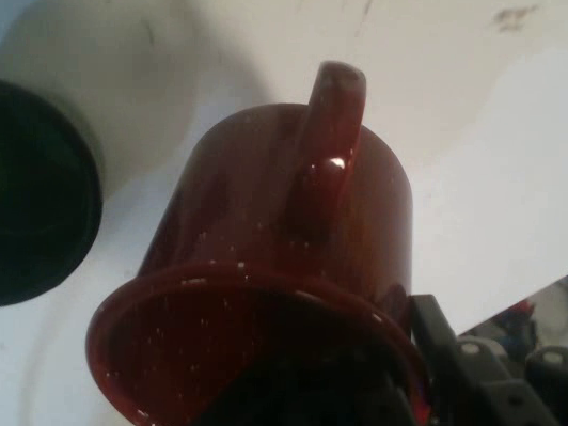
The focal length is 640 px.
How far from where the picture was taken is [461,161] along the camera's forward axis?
1.180 feet

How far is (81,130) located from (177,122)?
0.153ft

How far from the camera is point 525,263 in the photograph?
15.02 inches

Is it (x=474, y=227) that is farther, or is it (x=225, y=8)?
(x=474, y=227)

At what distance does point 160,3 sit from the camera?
314 millimetres

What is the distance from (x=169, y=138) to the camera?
12.94 inches

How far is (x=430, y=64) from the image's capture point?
34.4cm

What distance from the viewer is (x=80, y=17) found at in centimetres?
30.8

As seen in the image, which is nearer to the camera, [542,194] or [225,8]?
[225,8]

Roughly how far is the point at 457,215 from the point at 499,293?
0.057m

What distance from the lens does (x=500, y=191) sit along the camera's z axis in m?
0.368

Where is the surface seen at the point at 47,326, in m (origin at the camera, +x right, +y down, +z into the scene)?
(-0.124, 0.060, 0.341)

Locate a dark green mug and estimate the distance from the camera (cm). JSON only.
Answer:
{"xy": [10, 191], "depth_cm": 31.7}

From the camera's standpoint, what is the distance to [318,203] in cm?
14.9

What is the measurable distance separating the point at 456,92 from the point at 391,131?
41 millimetres

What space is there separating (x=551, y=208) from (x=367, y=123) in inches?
4.84

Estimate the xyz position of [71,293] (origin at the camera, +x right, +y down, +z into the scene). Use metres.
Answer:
(-0.111, 0.042, 0.339)

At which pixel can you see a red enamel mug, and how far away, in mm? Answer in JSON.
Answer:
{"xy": [274, 279], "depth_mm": 135}

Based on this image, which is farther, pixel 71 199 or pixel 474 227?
pixel 474 227
